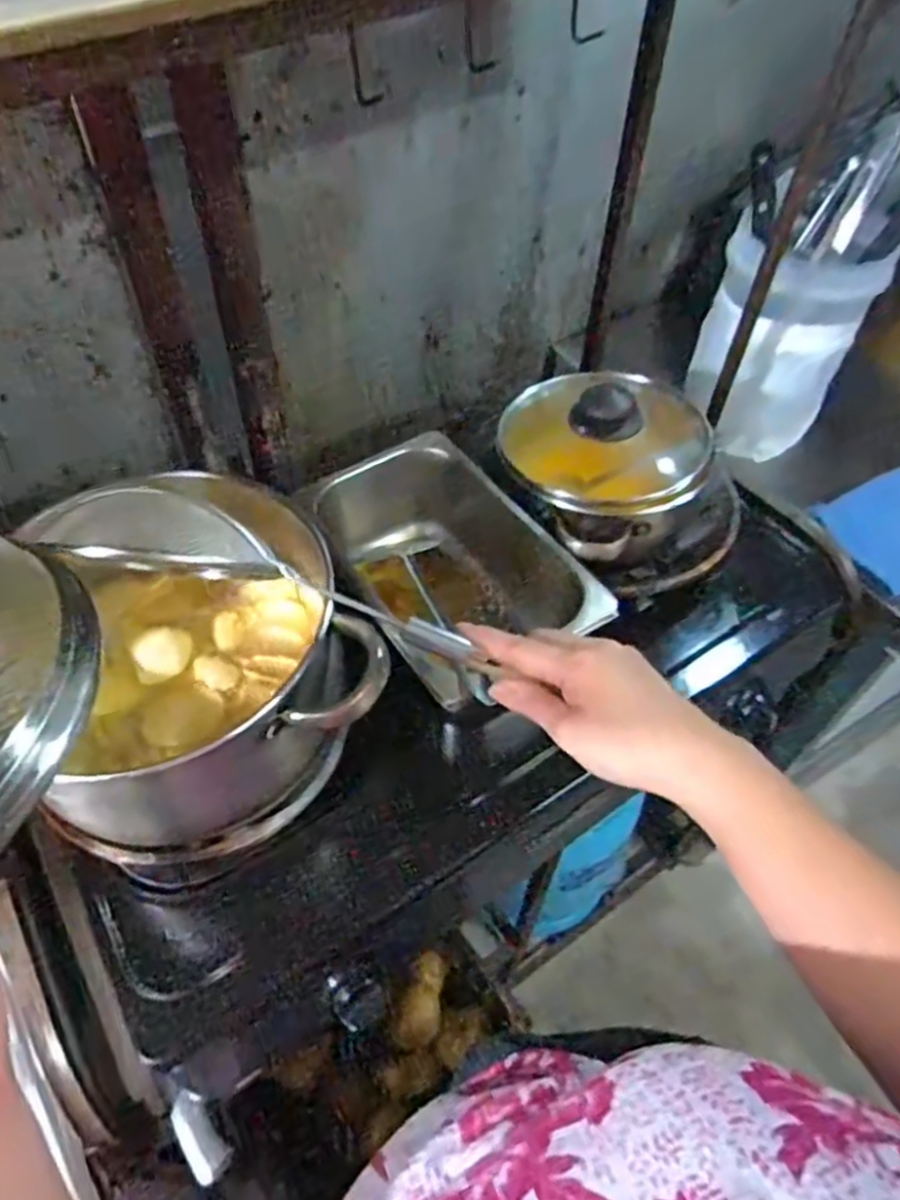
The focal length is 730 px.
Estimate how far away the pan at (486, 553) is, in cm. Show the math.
Edges: (330, 477), (491, 704)
Physical size ≈ 25.2 cm
Size in pixels = sqrt((491 - 330)^2 + (704 - 477)^2) = 278 px
Distance = focal length * physical size / size in pixels = 730 * 25.2 / 278 = 66.2 cm
